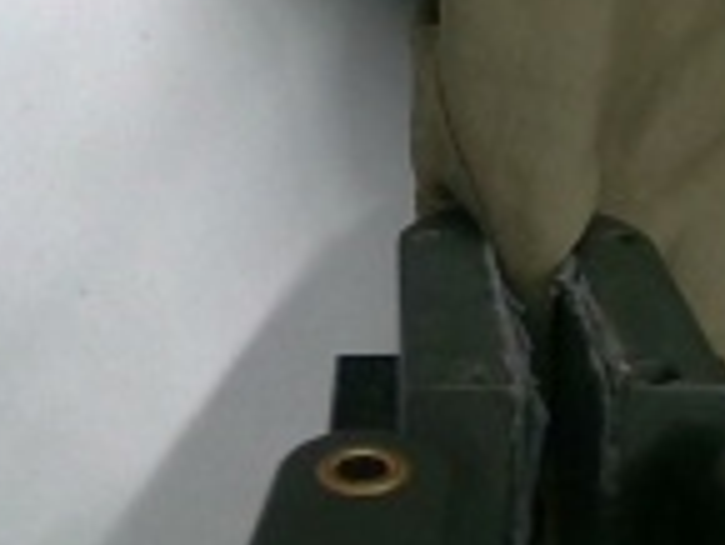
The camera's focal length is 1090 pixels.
1. Please report the distance between the lens and the spot at pixel (242, 87). (Unit: millimetres)
124 mm
2. What's the range from the camera to the spot at pixel (702, 287) (millimetres)?
105 mm
3. depth of the spot at pixel (302, 372) relative to the spot at pixel (667, 532), how much more
(Unit: millimetres)
34 mm
4. I want to know how far the spot at pixel (567, 102) is from the camera. (Unit: millimetres)
97 mm
5. Is the camera more than 30 mm away from the spot at pixel (582, 327)? True or false?
True
6. Calculate the distance from the spot at pixel (7, 92) to the spot at pixel (302, 372). (Unit: millimetres)
45 mm
7. From this vantage point, how far off is the spot at pixel (7, 92) (millimetres)?
120 mm
